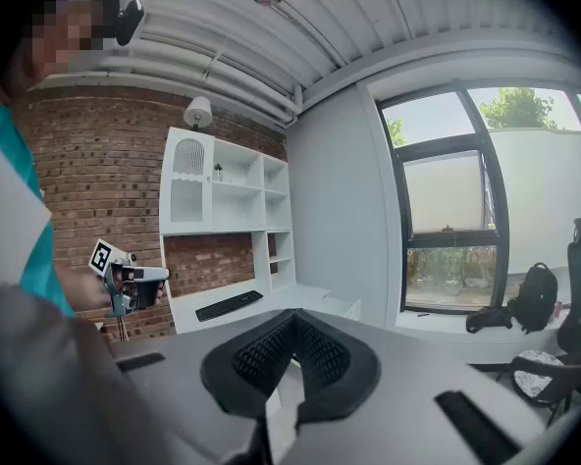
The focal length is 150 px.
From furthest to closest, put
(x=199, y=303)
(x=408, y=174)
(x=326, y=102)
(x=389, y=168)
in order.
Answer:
(x=326, y=102)
(x=408, y=174)
(x=389, y=168)
(x=199, y=303)

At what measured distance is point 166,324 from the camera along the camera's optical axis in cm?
79.1

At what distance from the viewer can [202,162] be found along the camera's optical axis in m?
0.82

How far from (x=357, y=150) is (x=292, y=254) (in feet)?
3.72

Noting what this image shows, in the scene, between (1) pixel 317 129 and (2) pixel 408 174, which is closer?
(2) pixel 408 174

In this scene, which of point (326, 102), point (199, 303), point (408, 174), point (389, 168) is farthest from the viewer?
point (326, 102)

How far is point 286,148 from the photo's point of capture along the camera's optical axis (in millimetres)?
1837

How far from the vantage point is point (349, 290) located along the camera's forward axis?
4.233 ft

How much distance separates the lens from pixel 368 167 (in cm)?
113.5

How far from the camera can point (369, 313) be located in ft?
3.75

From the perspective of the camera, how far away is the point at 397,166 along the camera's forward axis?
3.774ft

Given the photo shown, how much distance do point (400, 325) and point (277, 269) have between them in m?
1.29

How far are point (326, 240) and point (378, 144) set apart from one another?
1011 mm

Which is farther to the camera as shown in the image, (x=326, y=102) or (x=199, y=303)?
(x=326, y=102)

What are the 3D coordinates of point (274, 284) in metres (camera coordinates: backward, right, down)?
(-1.310, -0.150, 0.473)

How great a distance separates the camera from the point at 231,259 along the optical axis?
1.25 metres

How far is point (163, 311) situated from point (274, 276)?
3.314 feet

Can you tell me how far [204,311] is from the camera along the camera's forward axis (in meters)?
0.78

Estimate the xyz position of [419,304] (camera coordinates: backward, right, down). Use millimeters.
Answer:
(-1075, 1259, 698)

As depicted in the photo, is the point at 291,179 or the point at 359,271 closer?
the point at 359,271

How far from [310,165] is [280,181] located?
0.44m

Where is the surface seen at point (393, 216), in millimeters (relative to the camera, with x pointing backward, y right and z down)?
(-1014, 797, -131)

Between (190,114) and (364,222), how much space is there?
63.28 inches
